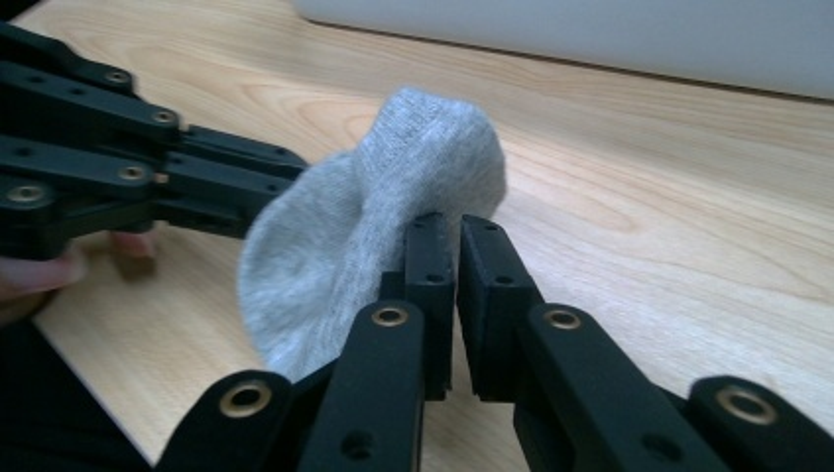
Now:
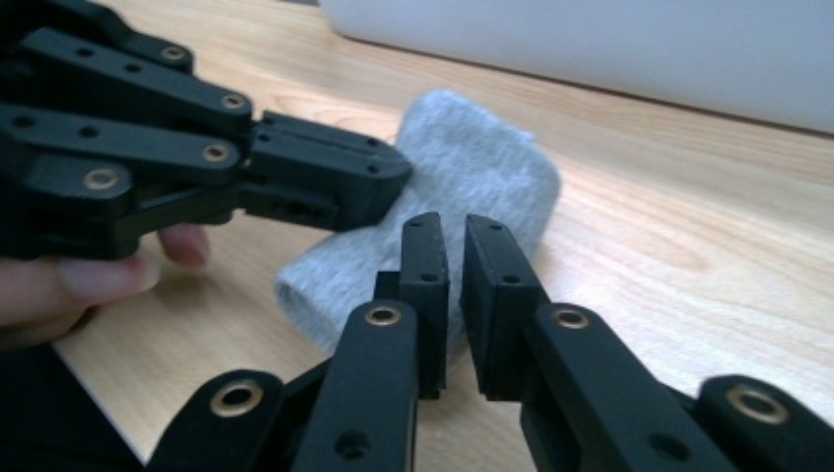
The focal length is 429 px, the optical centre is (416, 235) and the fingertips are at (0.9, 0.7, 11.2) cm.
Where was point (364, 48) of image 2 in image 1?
[329, 31]
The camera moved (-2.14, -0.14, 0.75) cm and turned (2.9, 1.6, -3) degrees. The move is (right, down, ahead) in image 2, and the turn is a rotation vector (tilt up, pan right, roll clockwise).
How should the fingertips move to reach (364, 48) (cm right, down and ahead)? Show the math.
Same point in image 1: (329, 31)
Lens distortion: small
Corrected for the turn = (329, 31) rotated by (-2.9, -1.6, 3) degrees = (329, 51)
Disparity in x = 329 - 364 = -35 px
Pixels from centre = 329 - 416 = -87 px
Depth = (focal length × move right - pixels from centre × move ahead) / disparity = (429 × (-2.14) - (-87) × 0.75) / (-35) = (-918.06 - (-65.25)) / (-35) = -852.81 / (-35) = 24.4 cm
Right of the camera = (x - centre x) × depth / focal length = (364 - 416) × 24.4 / 429 = -3.0 cm
Down from the camera = (y - centre y) × depth / focal length = (48 - 235) × 24.4 / 429 = -10.6 cm
Offset = (right, down, depth) - fingertips = (-3.0, -10.6, 24.4) - (0.9, 0.7, 11.2) = (-3.9, -11.3, 13.2) cm
If I closed now, would that point be between the fingertips? no
